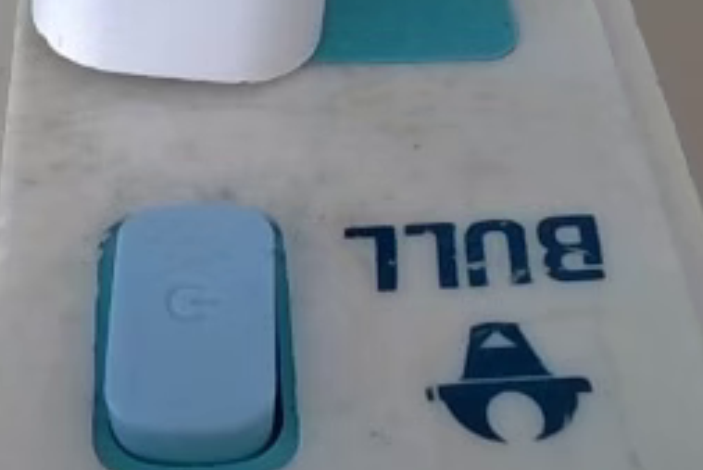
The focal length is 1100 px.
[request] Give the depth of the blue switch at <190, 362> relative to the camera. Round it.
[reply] about 7cm
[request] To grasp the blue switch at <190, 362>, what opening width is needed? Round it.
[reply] about 1cm
